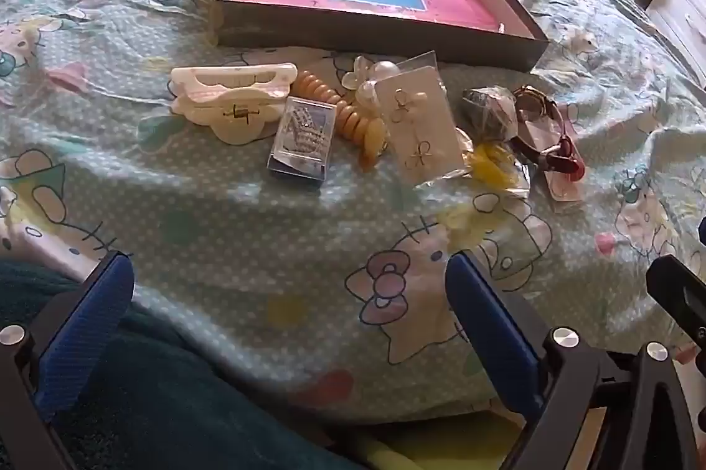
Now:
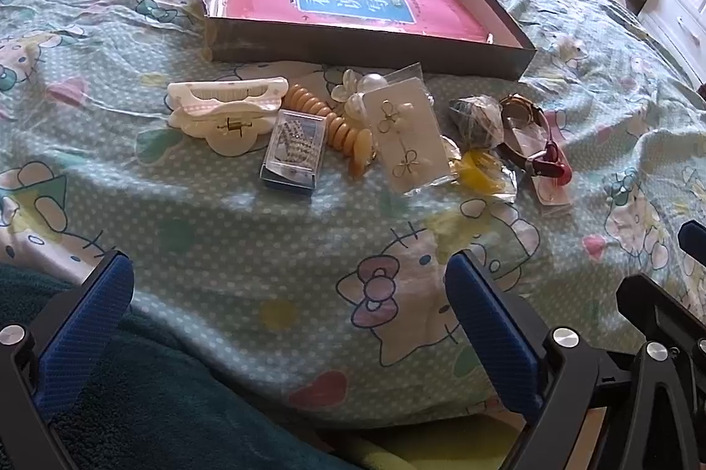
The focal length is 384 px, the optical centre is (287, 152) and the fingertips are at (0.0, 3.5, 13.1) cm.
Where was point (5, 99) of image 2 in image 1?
[3, 85]
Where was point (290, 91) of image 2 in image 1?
[299, 78]
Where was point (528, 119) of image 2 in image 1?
[541, 112]
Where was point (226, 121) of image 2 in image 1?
[232, 108]
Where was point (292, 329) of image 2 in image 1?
[299, 325]
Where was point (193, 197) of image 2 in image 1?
[198, 187]
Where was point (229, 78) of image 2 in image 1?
[235, 63]
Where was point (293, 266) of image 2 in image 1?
[301, 260]
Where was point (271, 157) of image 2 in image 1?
[279, 146]
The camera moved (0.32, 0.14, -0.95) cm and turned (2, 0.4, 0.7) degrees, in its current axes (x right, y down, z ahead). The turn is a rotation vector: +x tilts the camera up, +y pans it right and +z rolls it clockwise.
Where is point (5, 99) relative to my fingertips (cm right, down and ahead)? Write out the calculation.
Match in image 1: (3, 85)
Lens distortion: too large to triangulate
Depth: about 23.7 cm
Right of the camera: about -21.9 cm
Down from the camera: about -4.1 cm
Offset = (right, down, depth) - fingertips = (-21.9, -4.1, 23.7) - (0.0, 3.5, 13.1) = (-21.9, -7.6, 10.6) cm
Would closing now pinch that exact spot? no
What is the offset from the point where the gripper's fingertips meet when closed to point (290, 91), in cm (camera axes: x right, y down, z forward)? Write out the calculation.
Match in image 1: (299, 78)
Lens distortion: small
Corrected for the turn = (299, 78) rotated by (-2, -0.4, -0.7) degrees = (295, 92)
Shift in x = 295 - 290 = 5 px, too small to triangulate
Depth: about 25.5 cm
Right of the camera = (x - centre x) * depth / focal length = (290 - 287) * 25.5 / 384 = 0.2 cm
Down from the camera = (y - centre y) * depth / focal length = (91 - 152) * 25.5 / 384 = -4.1 cm
Offset = (right, down, depth) - fingertips = (0.2, -4.1, 25.5) - (0.0, 3.5, 13.1) = (0.2, -7.6, 12.4) cm
Would closing now pinch that exact spot? no
